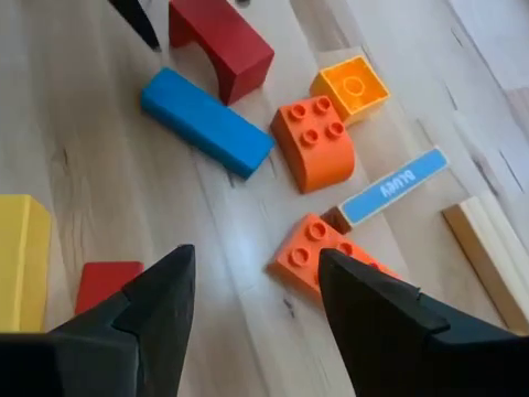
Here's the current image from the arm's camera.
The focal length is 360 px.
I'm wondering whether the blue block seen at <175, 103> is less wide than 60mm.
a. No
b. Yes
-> b. Yes
